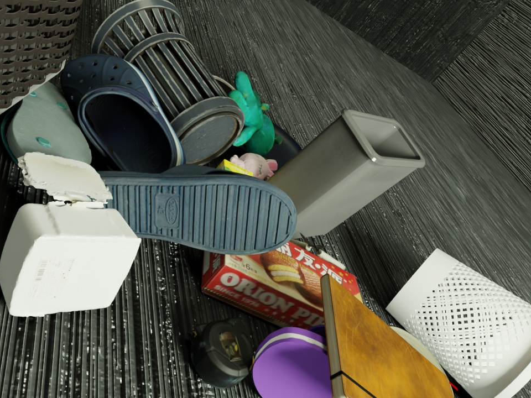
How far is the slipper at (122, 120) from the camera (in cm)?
67.6
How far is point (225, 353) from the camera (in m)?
0.532
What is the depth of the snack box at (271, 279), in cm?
69.3
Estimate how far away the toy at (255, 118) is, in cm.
89.0
